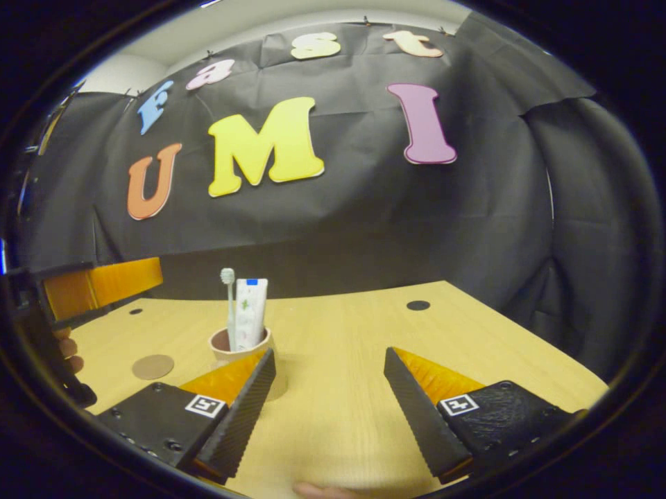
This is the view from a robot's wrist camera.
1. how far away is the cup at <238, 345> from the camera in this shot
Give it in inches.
~8.8 inches
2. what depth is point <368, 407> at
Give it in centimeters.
~19.0 centimeters
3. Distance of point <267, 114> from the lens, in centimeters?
~54.7 centimeters
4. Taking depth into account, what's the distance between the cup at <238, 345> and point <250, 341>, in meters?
~0.019 meters
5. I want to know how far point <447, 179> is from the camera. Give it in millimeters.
~519 millimeters
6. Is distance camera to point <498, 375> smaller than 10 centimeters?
no
